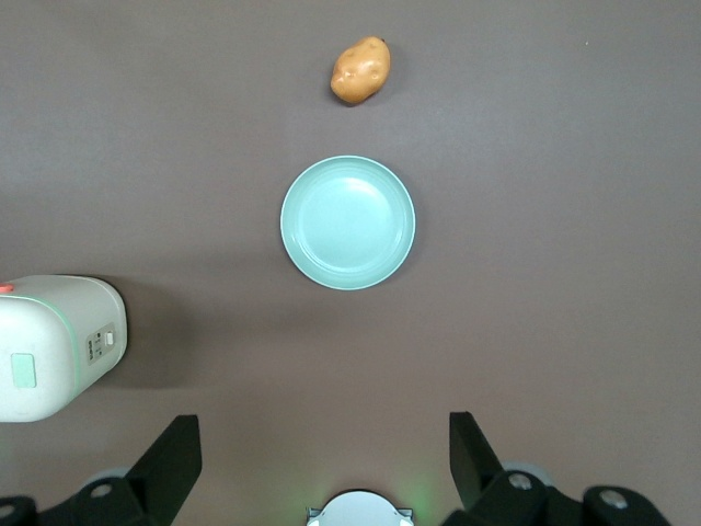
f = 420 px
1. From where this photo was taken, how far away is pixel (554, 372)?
Approx. 27.0in
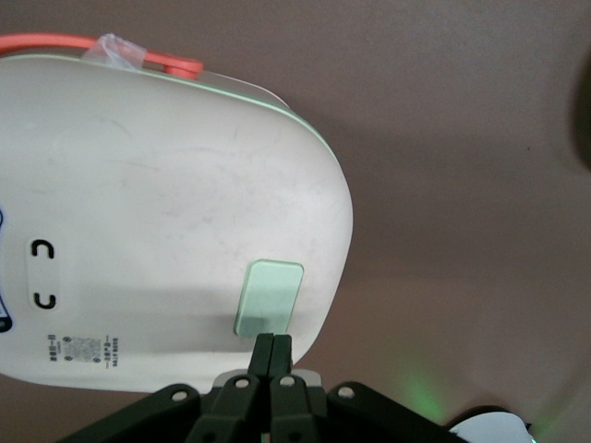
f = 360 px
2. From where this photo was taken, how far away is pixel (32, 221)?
Approx. 5.3in
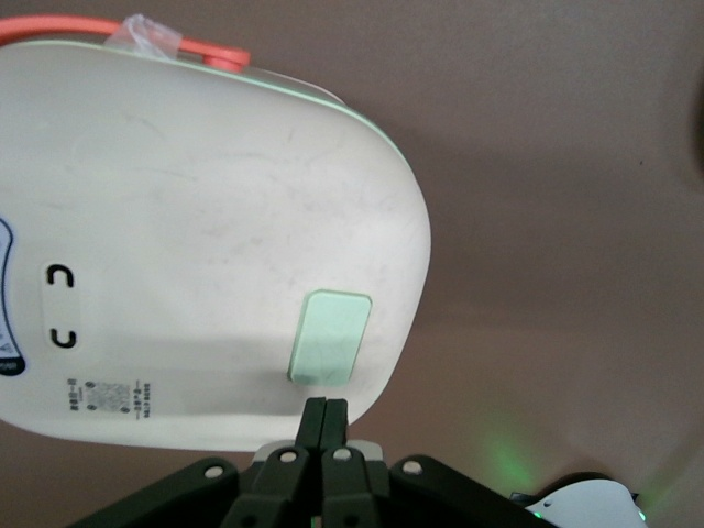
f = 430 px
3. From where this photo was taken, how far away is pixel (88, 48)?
Approx. 5.1in
